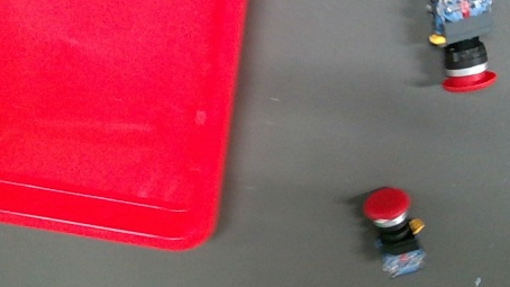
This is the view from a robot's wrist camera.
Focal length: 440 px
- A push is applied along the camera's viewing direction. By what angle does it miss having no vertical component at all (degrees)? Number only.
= 66
